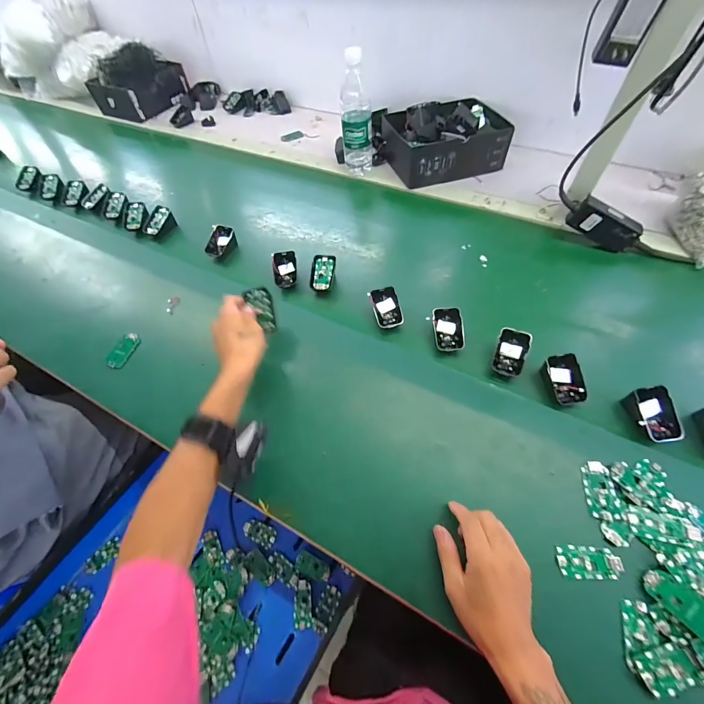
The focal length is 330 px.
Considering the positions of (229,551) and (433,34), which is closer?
(229,551)

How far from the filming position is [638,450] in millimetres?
430

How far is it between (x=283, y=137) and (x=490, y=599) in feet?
3.584

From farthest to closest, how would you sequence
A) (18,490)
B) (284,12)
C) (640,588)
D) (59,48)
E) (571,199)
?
(59,48) → (284,12) → (571,199) → (18,490) → (640,588)

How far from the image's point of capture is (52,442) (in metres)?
0.547

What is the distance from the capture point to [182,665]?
226mm

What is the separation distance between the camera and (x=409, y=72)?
34.58 inches

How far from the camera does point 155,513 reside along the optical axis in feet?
1.032

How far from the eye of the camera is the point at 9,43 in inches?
40.82

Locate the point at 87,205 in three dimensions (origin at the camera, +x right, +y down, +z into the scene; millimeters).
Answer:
(-614, -340, 760)

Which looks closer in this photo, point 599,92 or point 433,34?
point 599,92

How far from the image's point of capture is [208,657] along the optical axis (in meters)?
0.521

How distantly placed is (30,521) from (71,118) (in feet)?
4.974

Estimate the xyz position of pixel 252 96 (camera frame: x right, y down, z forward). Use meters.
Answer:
(-0.315, -0.809, 1.034)

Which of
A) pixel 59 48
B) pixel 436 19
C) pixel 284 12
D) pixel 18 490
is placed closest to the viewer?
pixel 18 490

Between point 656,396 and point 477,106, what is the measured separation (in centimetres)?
73.9

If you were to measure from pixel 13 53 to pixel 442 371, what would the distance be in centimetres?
166.9

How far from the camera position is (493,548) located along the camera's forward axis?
335mm

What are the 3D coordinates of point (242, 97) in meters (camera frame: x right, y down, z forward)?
(-0.345, -0.805, 1.034)

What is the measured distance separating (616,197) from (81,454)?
1.235m

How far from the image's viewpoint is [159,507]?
31.8 centimetres

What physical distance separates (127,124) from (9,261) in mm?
630
